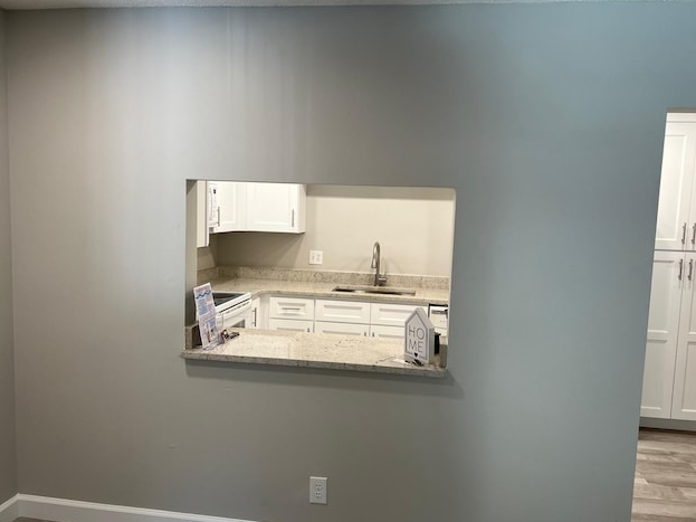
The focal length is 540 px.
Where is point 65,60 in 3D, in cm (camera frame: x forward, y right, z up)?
(247, -129, 91)

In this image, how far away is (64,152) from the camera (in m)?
2.51

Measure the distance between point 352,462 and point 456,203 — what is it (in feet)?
4.07

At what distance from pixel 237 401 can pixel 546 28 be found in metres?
2.08

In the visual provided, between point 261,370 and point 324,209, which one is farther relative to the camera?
point 324,209

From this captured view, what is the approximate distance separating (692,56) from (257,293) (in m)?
2.90

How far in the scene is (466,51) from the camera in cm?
222

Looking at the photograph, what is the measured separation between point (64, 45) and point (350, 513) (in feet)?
8.19

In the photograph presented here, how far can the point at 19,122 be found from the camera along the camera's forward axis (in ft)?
8.28

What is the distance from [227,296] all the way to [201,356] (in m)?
1.17

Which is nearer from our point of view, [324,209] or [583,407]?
[583,407]

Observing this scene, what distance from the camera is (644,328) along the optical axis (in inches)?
87.1

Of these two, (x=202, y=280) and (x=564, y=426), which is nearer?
(x=564, y=426)

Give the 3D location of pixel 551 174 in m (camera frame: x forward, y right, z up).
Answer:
(2.22, 0.84, 0.36)

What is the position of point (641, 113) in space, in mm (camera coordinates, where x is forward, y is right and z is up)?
(2153, 1178, 591)

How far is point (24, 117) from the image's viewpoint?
8.26 feet

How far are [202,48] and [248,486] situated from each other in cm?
199

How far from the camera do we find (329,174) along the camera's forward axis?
7.66 ft

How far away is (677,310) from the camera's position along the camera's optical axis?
3812mm

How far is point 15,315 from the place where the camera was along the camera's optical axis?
262 cm

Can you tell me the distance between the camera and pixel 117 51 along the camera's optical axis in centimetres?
243
